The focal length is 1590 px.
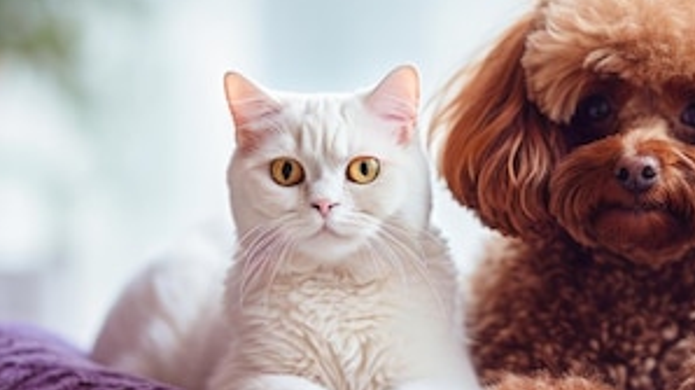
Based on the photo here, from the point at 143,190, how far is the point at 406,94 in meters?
2.39

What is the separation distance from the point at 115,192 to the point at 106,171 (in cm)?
5

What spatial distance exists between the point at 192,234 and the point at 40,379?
32cm

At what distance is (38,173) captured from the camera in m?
3.76

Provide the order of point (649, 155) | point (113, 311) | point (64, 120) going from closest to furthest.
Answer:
point (649, 155)
point (113, 311)
point (64, 120)

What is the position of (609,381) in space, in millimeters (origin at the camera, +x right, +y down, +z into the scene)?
(261, 186, 1570)

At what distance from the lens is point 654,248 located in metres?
1.46

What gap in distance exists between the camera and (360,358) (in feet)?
4.80

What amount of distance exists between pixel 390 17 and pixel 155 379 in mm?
2262

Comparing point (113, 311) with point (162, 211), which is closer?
point (113, 311)

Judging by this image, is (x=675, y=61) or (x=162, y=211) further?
(x=162, y=211)

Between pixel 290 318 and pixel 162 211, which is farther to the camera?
pixel 162 211

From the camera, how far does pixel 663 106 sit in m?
1.48

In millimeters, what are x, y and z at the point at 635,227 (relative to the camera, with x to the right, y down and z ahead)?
(261, 29, 1429)

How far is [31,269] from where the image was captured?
309 cm

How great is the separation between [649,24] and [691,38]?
0.14 ft

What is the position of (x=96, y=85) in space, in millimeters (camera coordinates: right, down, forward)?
(-573, -251, 3714)

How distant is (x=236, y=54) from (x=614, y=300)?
2.41 meters

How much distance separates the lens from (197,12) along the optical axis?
152 inches

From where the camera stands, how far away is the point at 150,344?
1.76m

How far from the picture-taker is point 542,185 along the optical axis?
1.51 metres

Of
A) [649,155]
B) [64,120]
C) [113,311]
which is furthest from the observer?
[64,120]

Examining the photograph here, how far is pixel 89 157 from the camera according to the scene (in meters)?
3.78
